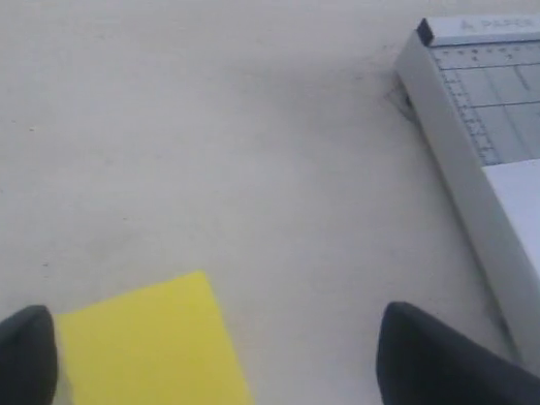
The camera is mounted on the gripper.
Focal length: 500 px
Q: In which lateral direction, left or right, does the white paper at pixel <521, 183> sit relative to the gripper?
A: Right
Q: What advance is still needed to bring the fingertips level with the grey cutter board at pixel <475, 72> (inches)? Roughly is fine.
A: 9 in
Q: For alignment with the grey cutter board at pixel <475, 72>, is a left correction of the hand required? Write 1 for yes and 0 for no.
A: 0
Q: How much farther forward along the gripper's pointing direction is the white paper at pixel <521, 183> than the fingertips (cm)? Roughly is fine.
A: 16 cm
